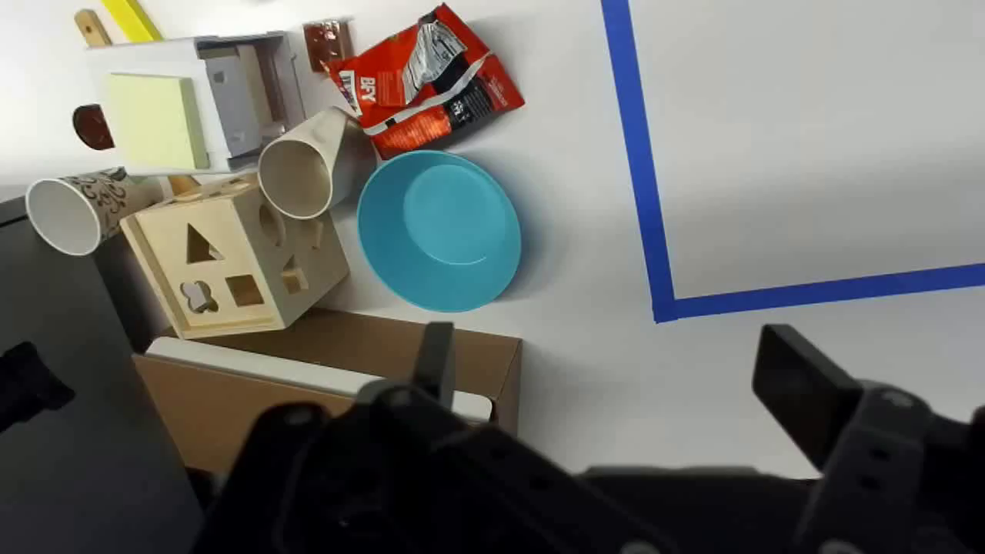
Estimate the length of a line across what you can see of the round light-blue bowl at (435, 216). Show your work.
Physical size: about 17.2 cm
Edges: (439, 151), (439, 311)
Size in the image = 311 - 151 = 160 px
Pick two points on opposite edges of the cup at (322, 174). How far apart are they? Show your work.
Physical size: about 7.8 cm
Edges: (292, 128), (340, 201)
Size in the image = sqrt((340 - 292)^2 + (201 - 128)^2) = 87 px
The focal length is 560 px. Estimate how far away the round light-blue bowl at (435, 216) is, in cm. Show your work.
Depth = focal length * physical size / size in the image = 560 * 17.2 / 160 = 60.2 cm
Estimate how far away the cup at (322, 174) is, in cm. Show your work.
Depth = focal length * physical size / size in the image = 560 * 7.8 / 87 = 50.2 cm
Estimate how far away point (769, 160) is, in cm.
53.0
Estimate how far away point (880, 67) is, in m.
0.48
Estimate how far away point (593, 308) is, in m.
0.64
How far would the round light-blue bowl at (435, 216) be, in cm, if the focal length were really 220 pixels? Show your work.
Depth = focal length * physical size / size in the image = 220 * 17.2 / 160 = 23.6 cm
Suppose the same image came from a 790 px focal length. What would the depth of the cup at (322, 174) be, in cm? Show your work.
Depth = focal length * physical size / size in the image = 790 * 7.8 / 87 = 70.8 cm
